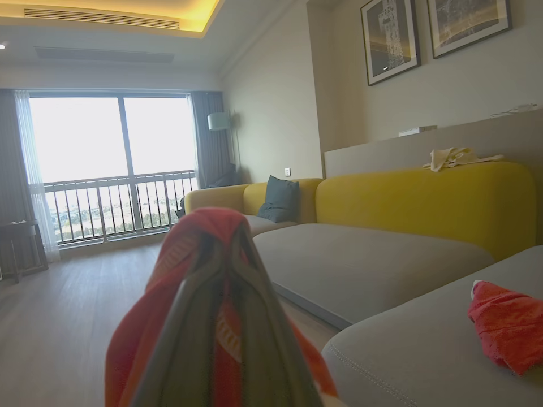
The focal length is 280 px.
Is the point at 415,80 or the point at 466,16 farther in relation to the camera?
the point at 415,80

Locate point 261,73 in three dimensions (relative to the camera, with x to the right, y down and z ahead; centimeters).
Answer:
(-10.4, -134.8, 282.3)

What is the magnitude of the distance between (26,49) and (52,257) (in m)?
2.126

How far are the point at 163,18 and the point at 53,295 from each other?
102.43 inches

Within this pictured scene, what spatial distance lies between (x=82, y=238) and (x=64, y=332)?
1.976 meters

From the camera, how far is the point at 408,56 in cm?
183.2

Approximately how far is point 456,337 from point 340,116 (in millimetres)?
2071

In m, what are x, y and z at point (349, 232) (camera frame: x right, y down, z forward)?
(0.395, 0.150, 1.497)

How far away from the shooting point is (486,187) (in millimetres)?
1157

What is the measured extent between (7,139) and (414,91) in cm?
358.6

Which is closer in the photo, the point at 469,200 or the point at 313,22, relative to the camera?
the point at 469,200

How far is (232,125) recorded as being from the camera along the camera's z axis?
11.490 feet

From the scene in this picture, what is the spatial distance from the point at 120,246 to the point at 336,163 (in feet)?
8.476

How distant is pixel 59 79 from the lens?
2.620 metres

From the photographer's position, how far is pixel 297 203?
6.725 feet

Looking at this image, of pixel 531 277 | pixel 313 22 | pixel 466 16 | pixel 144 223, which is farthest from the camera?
pixel 144 223

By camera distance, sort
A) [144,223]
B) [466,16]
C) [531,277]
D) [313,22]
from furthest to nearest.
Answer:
1. [144,223]
2. [313,22]
3. [466,16]
4. [531,277]

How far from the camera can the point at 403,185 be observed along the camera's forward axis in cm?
145.7

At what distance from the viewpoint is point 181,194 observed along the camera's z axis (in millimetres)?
3524

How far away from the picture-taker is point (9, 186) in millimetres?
2389

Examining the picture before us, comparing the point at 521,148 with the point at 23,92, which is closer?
the point at 521,148

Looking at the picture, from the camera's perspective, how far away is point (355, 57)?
2175 millimetres

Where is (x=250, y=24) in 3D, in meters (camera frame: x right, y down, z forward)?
(-0.206, -1.768, 2.641)
